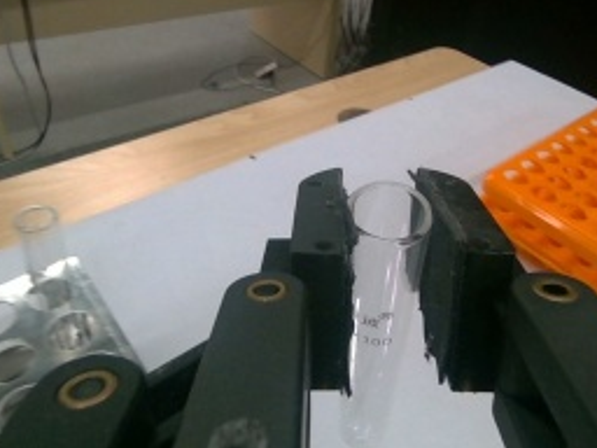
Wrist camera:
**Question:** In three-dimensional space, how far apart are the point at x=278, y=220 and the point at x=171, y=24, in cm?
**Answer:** 221.5

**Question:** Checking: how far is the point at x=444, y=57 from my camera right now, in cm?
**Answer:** 65.8

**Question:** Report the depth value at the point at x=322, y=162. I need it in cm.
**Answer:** 42.7

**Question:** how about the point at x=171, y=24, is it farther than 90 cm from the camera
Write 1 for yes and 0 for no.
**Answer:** 1

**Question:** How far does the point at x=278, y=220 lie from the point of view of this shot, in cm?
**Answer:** 36.9

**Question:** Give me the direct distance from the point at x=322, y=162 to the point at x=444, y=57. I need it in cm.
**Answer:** 33.5

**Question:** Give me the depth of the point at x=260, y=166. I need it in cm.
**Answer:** 41.5

